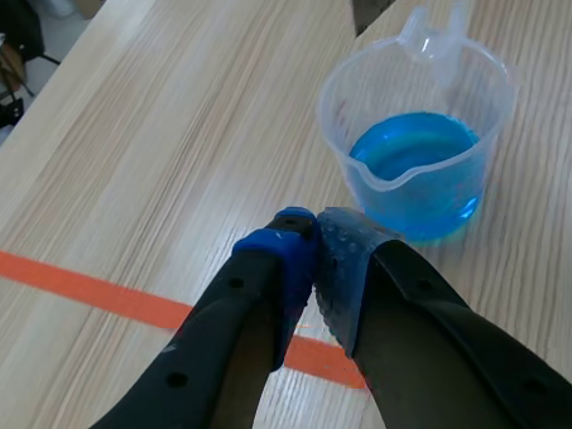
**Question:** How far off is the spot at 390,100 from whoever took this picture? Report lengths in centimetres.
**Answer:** 29.5 centimetres.

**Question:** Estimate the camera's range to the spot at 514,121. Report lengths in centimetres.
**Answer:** 32.6 centimetres.

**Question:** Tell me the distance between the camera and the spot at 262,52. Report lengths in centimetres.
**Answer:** 43.6 centimetres.

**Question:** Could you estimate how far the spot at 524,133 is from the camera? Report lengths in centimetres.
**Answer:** 31.9 centimetres.

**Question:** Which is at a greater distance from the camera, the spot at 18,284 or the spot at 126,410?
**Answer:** The spot at 18,284.

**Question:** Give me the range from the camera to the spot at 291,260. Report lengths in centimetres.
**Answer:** 10.0 centimetres.

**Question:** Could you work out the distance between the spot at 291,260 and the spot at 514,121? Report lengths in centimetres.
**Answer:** 27.8 centimetres.

